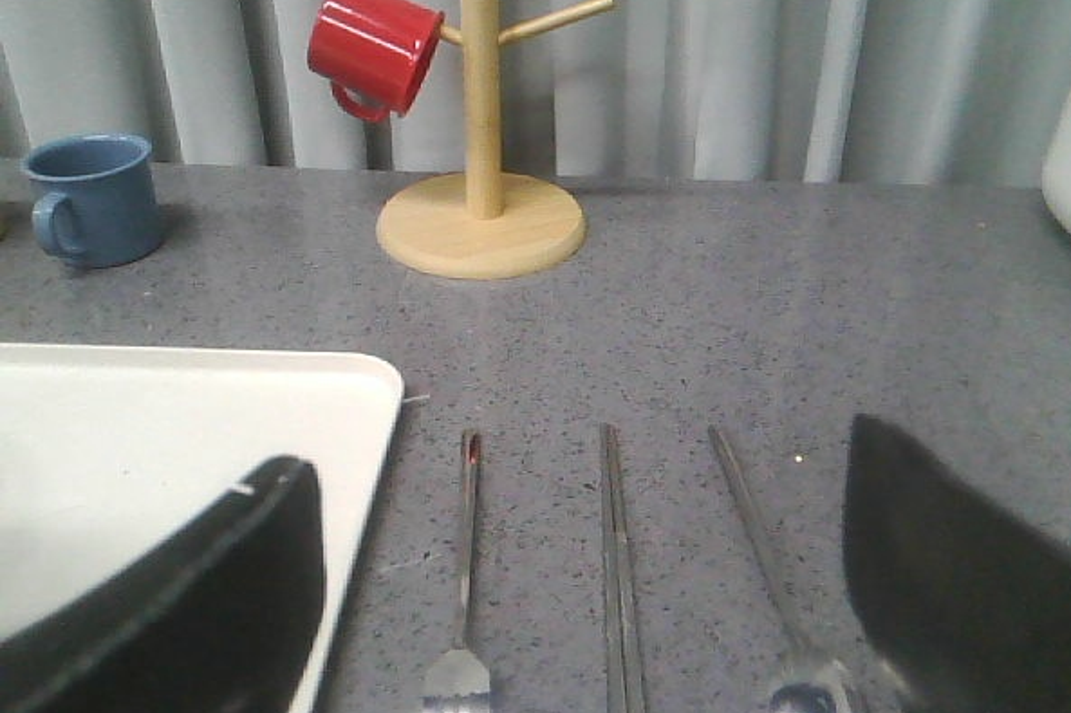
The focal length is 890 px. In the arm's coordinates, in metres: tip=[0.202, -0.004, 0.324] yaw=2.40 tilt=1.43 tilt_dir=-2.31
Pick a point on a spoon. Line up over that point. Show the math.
Spoon: at (768, 582)
Spot straight below the gripper: below the picture
Offset right in the picture ≈ 0.070 m
Offset up in the picture ≈ 0.180 m
Picture right, in the arm's axes = (cos(yaw), sin(yaw)) = (cos(2.40), sin(2.40)) = (-0.737, 0.675)
Picture up, in the arm's axes = (-sin(yaw), cos(yaw)) = (-0.675, -0.737)
Move = offset right · picture right + offset up · picture up = 0.070 · (-0.737, 0.675) + 0.180 · (-0.675, -0.737) = (-0.173, -0.085) m
Target = tip + move = (0.202, -0.004) + (-0.173, -0.085) = (0.029, -0.089) m
Distance to move = √((-0.173)² + (-0.085)²) = 0.193 m
Already lined up (within 0.02 m)? 0.193 ≥ 0.02, so no
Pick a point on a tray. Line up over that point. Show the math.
Tray: at (147, 435)
Spot straight below the gripper: below the picture
Offset right in the picture ≈ -0.221 m
Offset up in the picture ≈ 0.260 m
Picture right, in the arm's axes = (cos(yaw), sin(yaw)) = (cos(2.40), sin(2.40)) = (-0.737, 0.675)
Picture up, in the arm's axes = (-sin(yaw), cos(yaw)) = (-0.675, -0.737)
Move = offset right · picture right + offset up · picture up = -0.221 · (-0.737, 0.675) + 0.260 · (-0.675, -0.737) = (-0.013, -0.341) m
Target = tip + move = (0.202, -0.004) + (-0.013, -0.341) = (0.189, -0.345) m
Distance to move = √((-0.013)² + (-0.341)²) = 0.341 m
Already lined up (within 0.02 m)? 0.341 ≥ 0.02, so no
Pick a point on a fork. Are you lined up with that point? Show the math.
Fork: at (465, 582)
Spot straight below the gripper: below the picture
Offset right in the picture ≈ -0.056 m
Offset up in the picture ≈ 0.175 m
Picture right, in the arm's axes = (cos(yaw), sin(yaw)) = (cos(2.40), sin(2.40)) = (-0.737, 0.675)
Picture up, in the arm's axes = (-sin(yaw), cos(yaw)) = (-0.675, -0.737)
Move = offset right · picture right + offset up · picture up = -0.056 · (-0.737, 0.675) + 0.175 · (-0.675, -0.737) = (-0.077, -0.167) m
Target = tip + move = (0.202, -0.004) + (-0.077, -0.167) = (0.125, -0.171) m
Distance to move = √((-0.077)² + (-0.167)²) = 0.184 m
Lined up (within 0.02 m)? 0.184 ≥ 0.02, so no
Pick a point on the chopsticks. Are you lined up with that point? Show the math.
Chopsticks: at (618, 582)
Spot straight below the gripper: below the picture
Offset right in the picture ≈ 0.007 m
Offset up in the picture ≈ 0.177 m
Picture right, in the arm's axes = (cos(yaw), sin(yaw)) = (cos(2.40), sin(2.40)) = (-0.737, 0.675)
Picture up, in the arm's axes = (-sin(yaw), cos(yaw)) = (-0.675, -0.737)
Move = offset right · picture right + offset up · picture up = 0.007 · (-0.737, 0.675) + 0.177 · (-0.675, -0.737) = (-0.125, -0.126) m
Target = tip + move = (0.202, -0.004) + (-0.125, -0.126) = (0.077, -0.130) m
Distance to move = √((-0.125)² + (-0.126)²) = 0.177 m
Lined up (within 0.02 m)? 0.177 ≥ 0.02, so no
